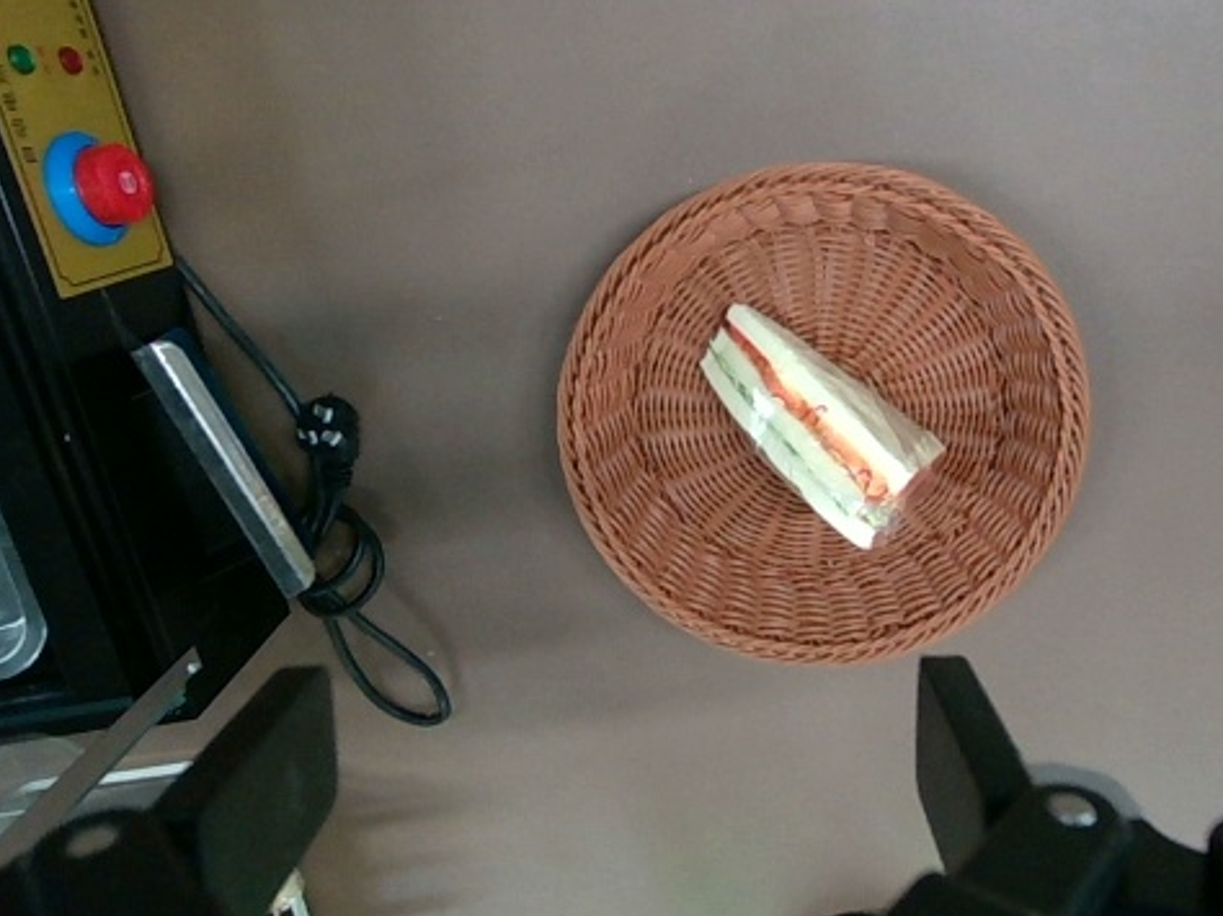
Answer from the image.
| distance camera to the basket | 61 cm. |
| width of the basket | 29 cm. |
